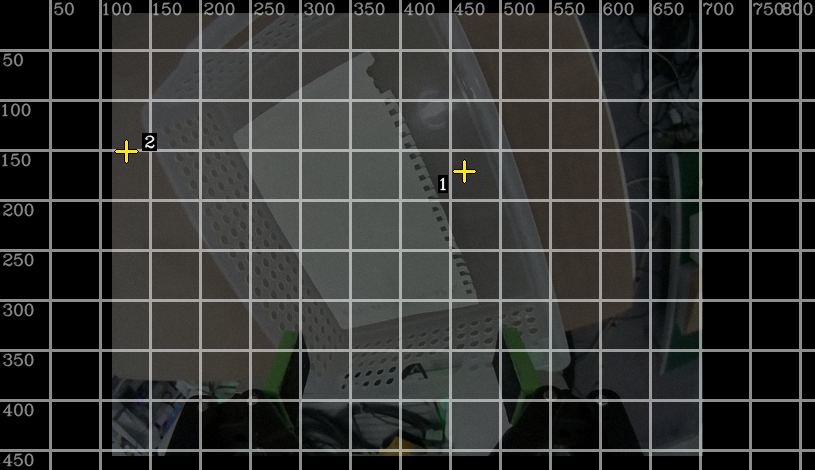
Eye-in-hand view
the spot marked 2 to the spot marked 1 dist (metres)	0.370
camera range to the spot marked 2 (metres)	0.277
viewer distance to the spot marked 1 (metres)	0.233
